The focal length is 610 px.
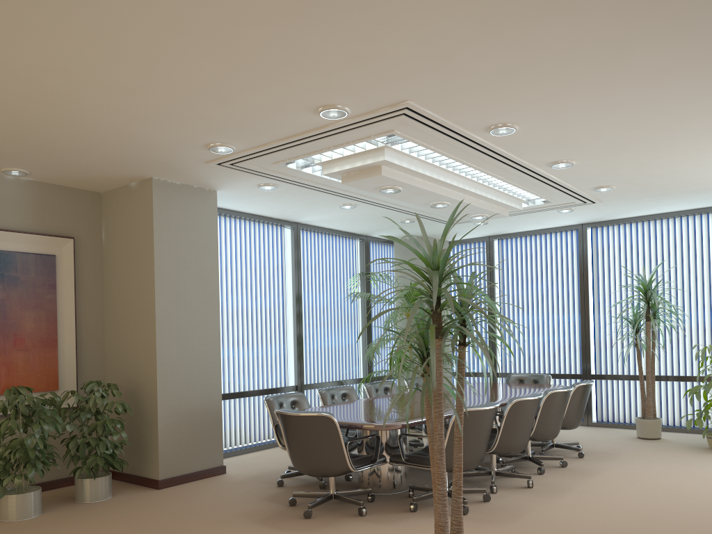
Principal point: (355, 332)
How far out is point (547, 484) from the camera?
5.76m

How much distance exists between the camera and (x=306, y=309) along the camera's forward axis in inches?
347

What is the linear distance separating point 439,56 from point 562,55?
2.37 ft

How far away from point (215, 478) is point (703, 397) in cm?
591

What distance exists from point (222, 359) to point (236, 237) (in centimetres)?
156

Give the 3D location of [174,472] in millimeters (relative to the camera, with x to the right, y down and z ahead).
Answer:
(-1806, 1393, 6091)

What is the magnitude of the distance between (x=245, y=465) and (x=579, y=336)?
5474 millimetres

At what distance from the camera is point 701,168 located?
20.3ft

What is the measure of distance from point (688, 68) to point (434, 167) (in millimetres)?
2468

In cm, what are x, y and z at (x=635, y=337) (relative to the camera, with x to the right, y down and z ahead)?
(372, 7, 815)

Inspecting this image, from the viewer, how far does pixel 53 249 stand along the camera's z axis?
612 centimetres

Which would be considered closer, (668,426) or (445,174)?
(445,174)

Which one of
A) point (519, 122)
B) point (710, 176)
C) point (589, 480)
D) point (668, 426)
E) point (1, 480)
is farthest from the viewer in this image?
point (668, 426)

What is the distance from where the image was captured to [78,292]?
6322mm

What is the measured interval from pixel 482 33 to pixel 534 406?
337 centimetres

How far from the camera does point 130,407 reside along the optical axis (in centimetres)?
595

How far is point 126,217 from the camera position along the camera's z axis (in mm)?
6265

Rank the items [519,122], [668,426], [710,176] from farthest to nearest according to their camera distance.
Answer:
[668,426], [710,176], [519,122]

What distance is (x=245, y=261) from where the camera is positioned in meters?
7.96

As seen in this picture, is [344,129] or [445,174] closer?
[344,129]

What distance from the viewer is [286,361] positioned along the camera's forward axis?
27.8 ft

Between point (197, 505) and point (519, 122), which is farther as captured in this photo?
point (197, 505)

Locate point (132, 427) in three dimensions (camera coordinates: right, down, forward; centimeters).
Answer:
(-227, 97, 623)
